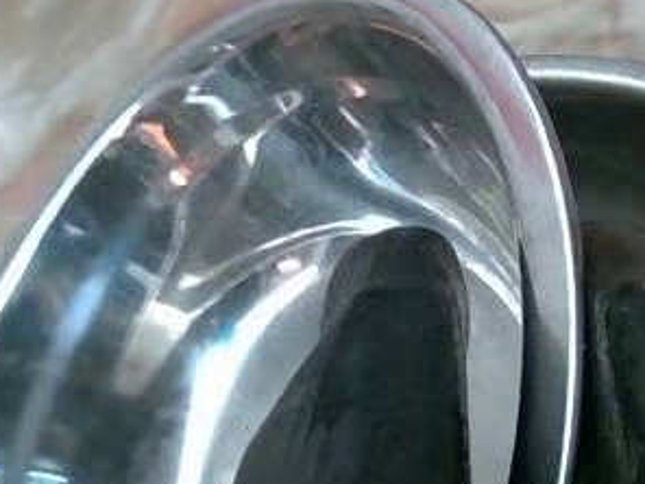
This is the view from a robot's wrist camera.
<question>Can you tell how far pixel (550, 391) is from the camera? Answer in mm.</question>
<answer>71 millimetres</answer>
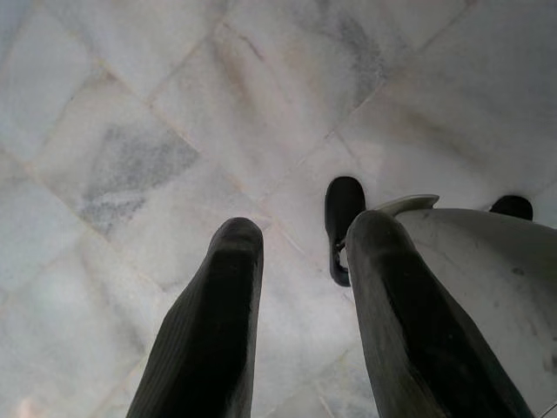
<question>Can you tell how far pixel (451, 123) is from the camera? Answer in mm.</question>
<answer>599 millimetres</answer>
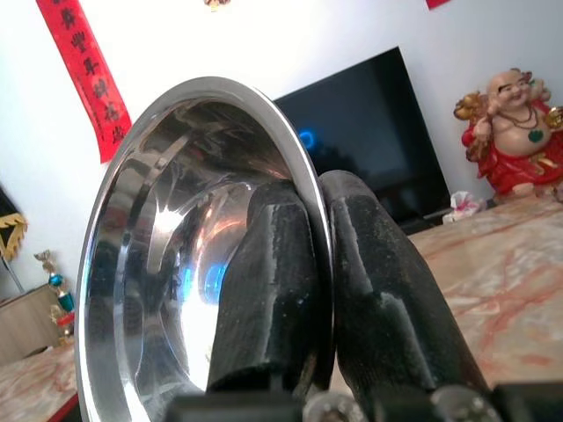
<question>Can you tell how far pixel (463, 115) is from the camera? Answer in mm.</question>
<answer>1241 millimetres</answer>
